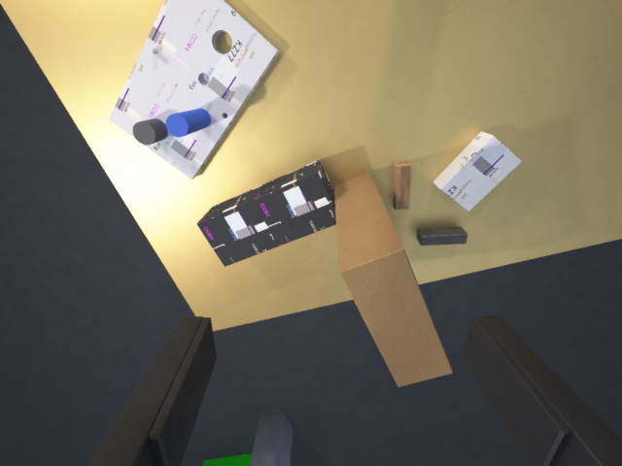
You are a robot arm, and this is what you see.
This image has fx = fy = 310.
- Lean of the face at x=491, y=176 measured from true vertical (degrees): 90 deg
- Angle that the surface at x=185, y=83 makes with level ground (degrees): 0 deg
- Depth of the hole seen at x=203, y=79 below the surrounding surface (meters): 0.006 meters
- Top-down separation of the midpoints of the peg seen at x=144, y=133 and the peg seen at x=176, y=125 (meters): 0.058 meters
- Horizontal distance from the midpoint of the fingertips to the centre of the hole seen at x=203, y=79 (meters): 0.157 meters
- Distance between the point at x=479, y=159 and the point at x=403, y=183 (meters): 0.088 meters
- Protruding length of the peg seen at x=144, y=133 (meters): 0.030 meters
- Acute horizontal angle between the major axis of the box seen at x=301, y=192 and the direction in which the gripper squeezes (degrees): 25 deg
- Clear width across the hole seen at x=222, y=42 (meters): 0.022 meters
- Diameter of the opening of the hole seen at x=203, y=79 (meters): 0.013 meters
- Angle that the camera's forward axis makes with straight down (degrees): 27 deg
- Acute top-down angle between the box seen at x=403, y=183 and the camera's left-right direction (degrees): 85 deg
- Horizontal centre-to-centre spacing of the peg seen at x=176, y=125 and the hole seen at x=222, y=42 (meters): 0.084 meters
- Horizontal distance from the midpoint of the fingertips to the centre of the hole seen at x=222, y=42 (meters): 0.153 meters
